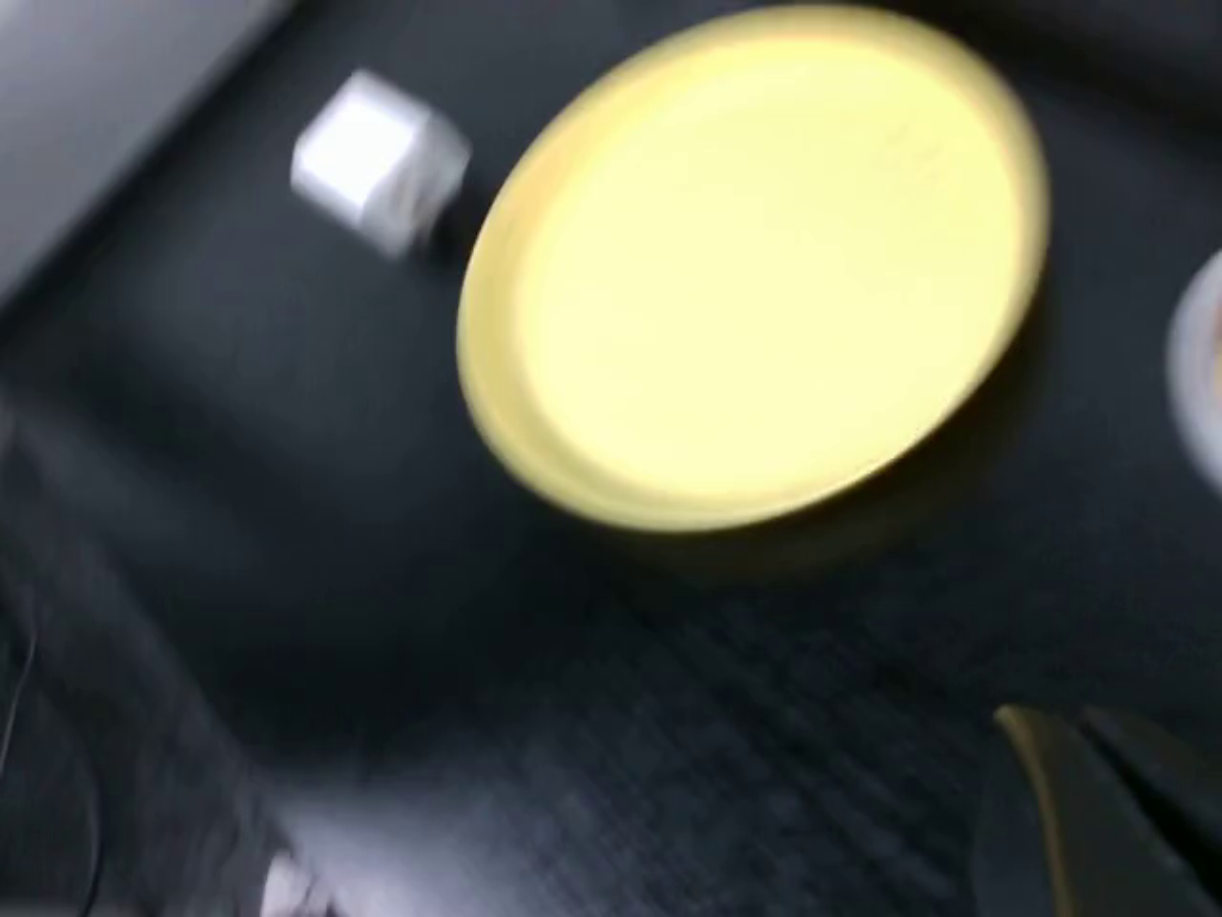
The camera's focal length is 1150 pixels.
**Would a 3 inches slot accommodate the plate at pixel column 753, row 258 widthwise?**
no

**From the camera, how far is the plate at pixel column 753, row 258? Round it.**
15 inches

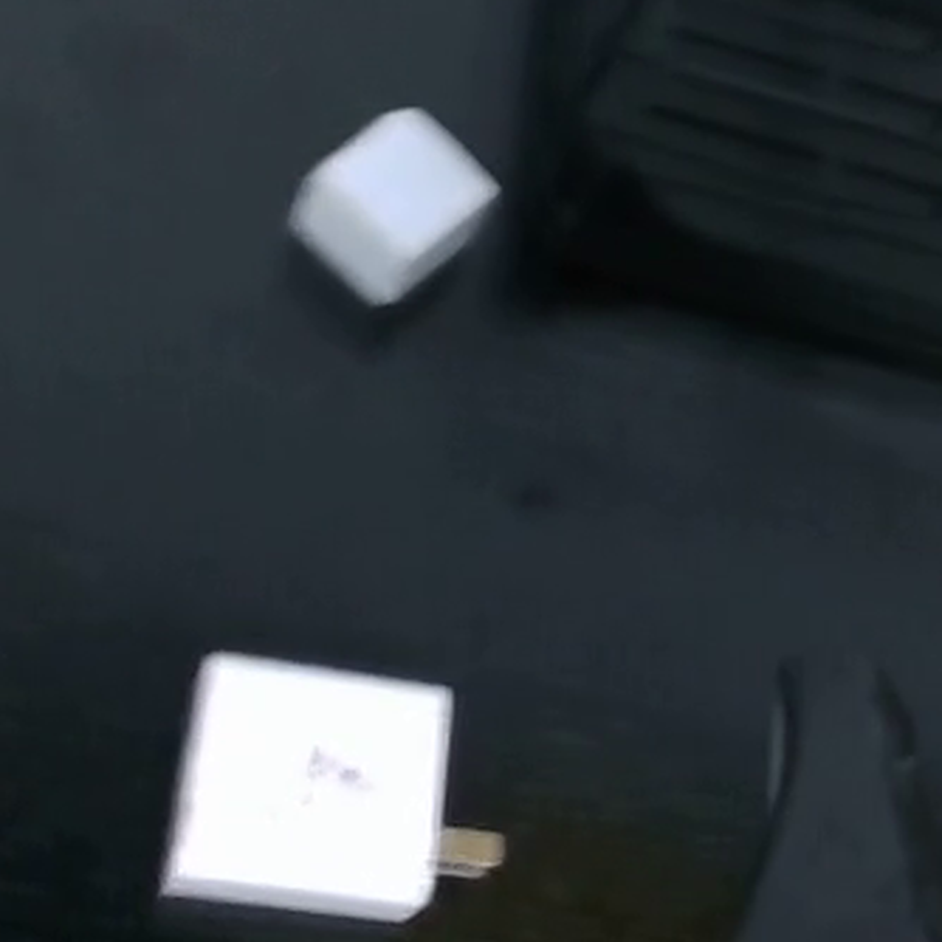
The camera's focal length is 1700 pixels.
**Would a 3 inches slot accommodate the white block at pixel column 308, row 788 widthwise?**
yes

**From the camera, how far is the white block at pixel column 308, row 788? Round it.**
14 inches

